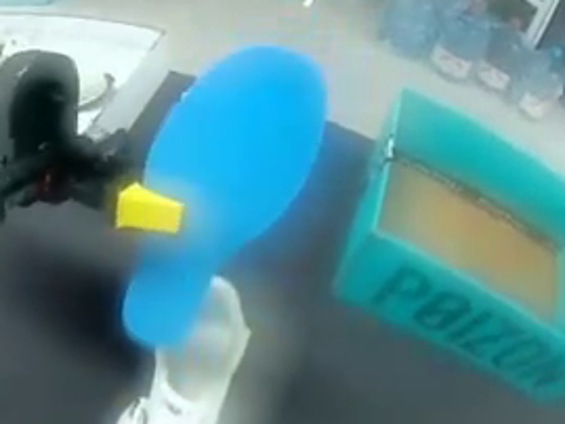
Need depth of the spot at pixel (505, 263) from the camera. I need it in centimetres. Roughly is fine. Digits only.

68

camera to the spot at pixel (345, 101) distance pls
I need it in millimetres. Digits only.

2056

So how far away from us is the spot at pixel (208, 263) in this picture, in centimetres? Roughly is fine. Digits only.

29

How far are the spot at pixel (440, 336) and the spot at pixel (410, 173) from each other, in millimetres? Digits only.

286

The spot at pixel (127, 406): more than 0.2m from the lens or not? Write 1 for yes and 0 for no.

1

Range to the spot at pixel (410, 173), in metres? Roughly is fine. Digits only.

0.73

